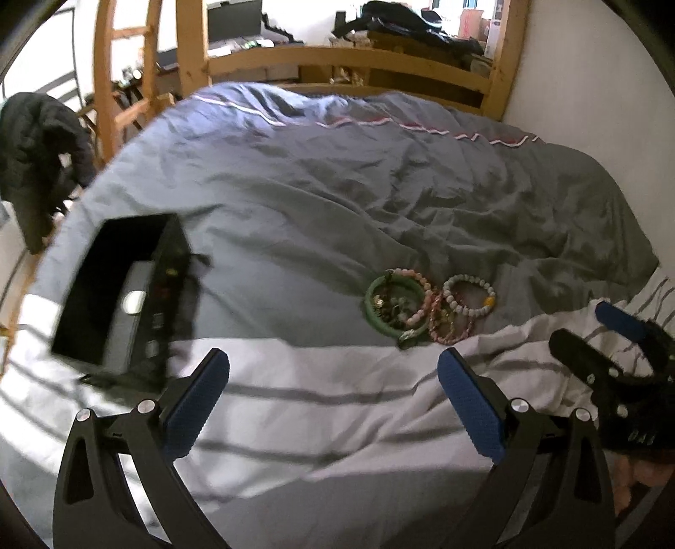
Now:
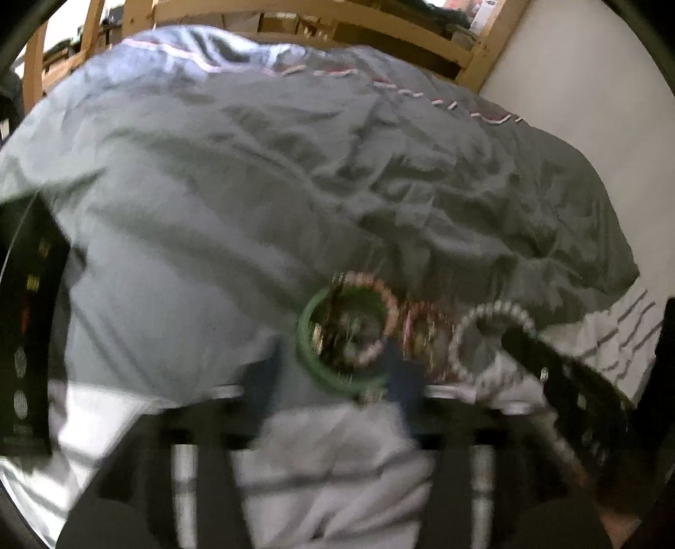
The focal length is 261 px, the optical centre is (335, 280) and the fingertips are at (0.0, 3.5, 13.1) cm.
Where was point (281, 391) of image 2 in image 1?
[354, 337]
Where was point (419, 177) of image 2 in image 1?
[443, 204]
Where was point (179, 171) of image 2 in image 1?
[275, 207]
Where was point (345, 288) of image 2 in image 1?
[393, 279]
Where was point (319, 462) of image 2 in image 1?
[374, 384]
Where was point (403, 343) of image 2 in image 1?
[433, 315]
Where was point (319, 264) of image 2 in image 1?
[375, 266]
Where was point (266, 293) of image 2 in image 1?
[342, 282]
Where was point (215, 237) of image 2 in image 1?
[307, 249]
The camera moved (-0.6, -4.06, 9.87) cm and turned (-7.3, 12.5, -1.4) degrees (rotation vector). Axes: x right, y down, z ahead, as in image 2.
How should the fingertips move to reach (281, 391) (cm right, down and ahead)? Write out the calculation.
Same point in image 1: (354, 337)
Lens distortion: too large to triangulate
Estimated depth ≈ 13.5 cm
Right of the camera ≈ -3.0 cm
Down from the camera ≈ 6.2 cm
From the fingertips = (right, down, depth) − fingertips = (-3.0, 6.2, 13.5) − (0.0, 3.5, 13.1) = (-3.0, 2.7, 0.4) cm
Between the fingers? no
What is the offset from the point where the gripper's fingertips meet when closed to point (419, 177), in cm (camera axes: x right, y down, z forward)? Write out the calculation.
Same point in image 1: (443, 204)
Lens distortion: too large to triangulate
Estimated depth ≈ 25.6 cm
Right of the camera ≈ 9.1 cm
Down from the camera ≈ -11.2 cm
From the fingertips = (right, down, depth) − fingertips = (9.1, -11.2, 25.6) − (0.0, 3.5, 13.1) = (9.1, -14.7, 12.5) cm
Between the fingers? no
